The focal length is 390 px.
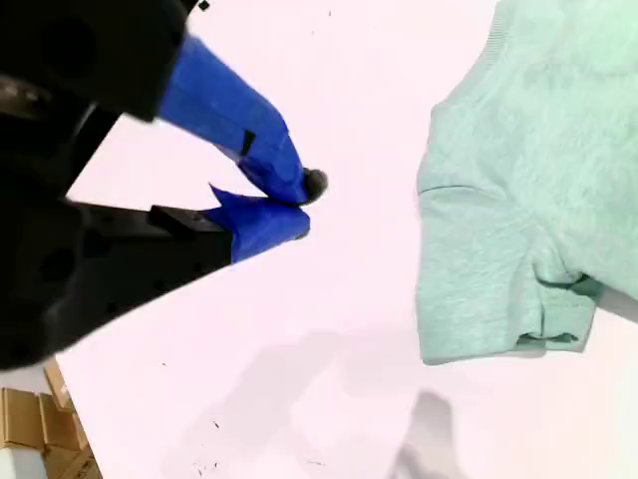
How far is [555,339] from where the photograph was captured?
0.119m

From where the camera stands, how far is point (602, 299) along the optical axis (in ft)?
0.379

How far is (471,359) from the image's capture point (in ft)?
0.430
